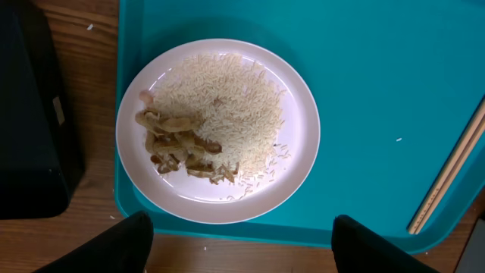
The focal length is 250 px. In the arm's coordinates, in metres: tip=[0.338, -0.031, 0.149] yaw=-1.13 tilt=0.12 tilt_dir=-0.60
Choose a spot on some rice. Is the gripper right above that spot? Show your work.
Rice: at (216, 90)
Going straight down, the gripper lands at: (226, 116)
Gap right in the picture ≈ -0.008 m
Gap up in the picture ≈ 0.023 m
Picture right, in the arm's axes = (cos(yaw), sin(yaw)) = (cos(-1.13), sin(-1.13)) = (0.427, -0.904)
Picture up, in the arm's axes = (-sin(yaw), cos(yaw)) = (0.904, 0.427)
Move = gap right × picture right + gap up × picture up = -0.008 × (0.427, -0.904) + 0.023 × (0.904, 0.427) = (0.017, 0.017) m
Target = tip + move = (0.338, -0.031) + (0.017, 0.017) = (0.355, -0.014) m
Length of the move = √(0.017² + 0.017²) = 0.024 m
Lined up (within 0.02 m)? 0.024 ≥ 0.02, so no
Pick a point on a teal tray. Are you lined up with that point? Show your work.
Teal tray: at (386, 56)
Going straight down, the gripper lands at: (226, 116)
Gap right in the picture ≈ 0.151 m
Gap up in the picture ≈ 0.051 m
Picture right, in the arm's axes = (cos(yaw), sin(yaw)) = (cos(-1.13), sin(-1.13)) = (0.427, -0.904)
Picture up, in the arm's axes = (-sin(yaw), cos(yaw)) = (0.904, 0.427)
Move = gap right × picture right + gap up × picture up = 0.151 × (0.427, -0.904) + 0.051 × (0.904, 0.427) = (0.111, -0.115) m
Target = tip + move = (0.338, -0.031) + (0.111, -0.115) = (0.449, -0.146) m
Length of the move = √(0.111² + (-0.115)²) = 0.160 m
Lined up (within 0.02 m)? 0.160 ≥ 0.02, so no
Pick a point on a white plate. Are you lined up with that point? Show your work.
White plate: at (202, 202)
Going straight down, the gripper lands at: (226, 116)
Gap right in the picture ≈ -0.027 m
Gap up in the picture ≈ -0.099 m
Picture right, in the arm's axes = (cos(yaw), sin(yaw)) = (cos(-1.13), sin(-1.13)) = (0.427, -0.904)
Picture up, in the arm's axes = (-sin(yaw), cos(yaw)) = (0.904, 0.427)
Move = gap right × picture right + gap up × picture up = -0.027 × (0.427, -0.904) + (-0.099) × (0.904, 0.427) = (-0.101, -0.018) m
Target = tip + move = (0.338, -0.031) + (-0.101, -0.018) = (0.237, -0.049) m
Length of the move = √((-0.101)² + (-0.018)²) = 0.103 m
Lined up (within 0.02 m)? 0.103 ≥ 0.02, so no
